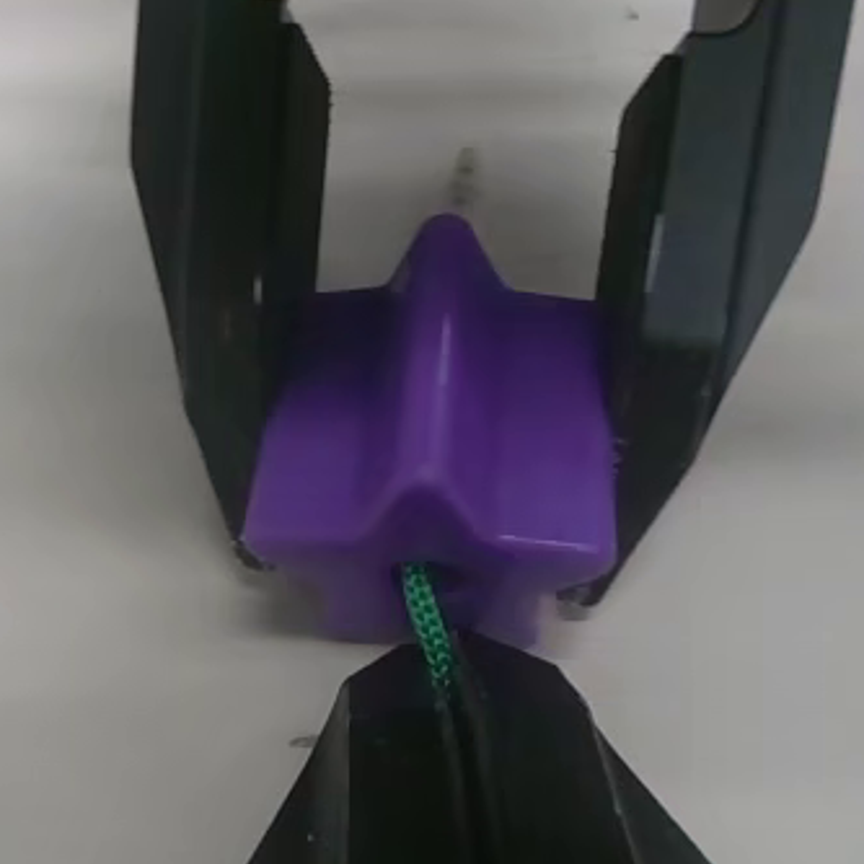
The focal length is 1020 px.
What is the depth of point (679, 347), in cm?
8.6
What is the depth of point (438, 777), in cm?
7.1
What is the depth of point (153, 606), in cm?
10.6
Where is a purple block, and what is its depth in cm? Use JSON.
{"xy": [428, 453], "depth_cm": 8.2}
